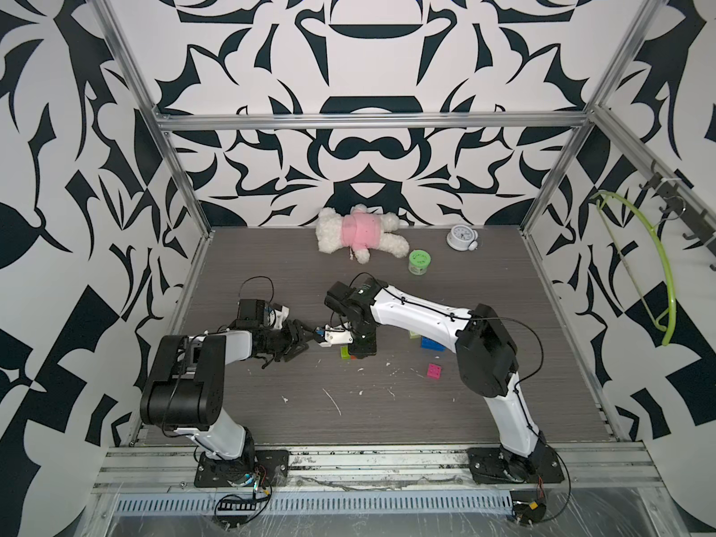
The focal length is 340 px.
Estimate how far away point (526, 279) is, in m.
1.120
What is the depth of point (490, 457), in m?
0.762
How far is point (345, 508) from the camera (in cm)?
71.1
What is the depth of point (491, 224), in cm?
127.3
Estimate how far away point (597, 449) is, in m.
0.791
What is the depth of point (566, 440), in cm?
79.4
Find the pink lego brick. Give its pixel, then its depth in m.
(433, 371), 0.879 m
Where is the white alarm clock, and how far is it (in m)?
(462, 237), 1.160 m
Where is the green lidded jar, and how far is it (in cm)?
(419, 260), 107.9 cm
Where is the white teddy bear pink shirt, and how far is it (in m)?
(359, 231), 1.098 m
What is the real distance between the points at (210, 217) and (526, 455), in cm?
116.1
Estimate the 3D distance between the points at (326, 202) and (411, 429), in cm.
75.6
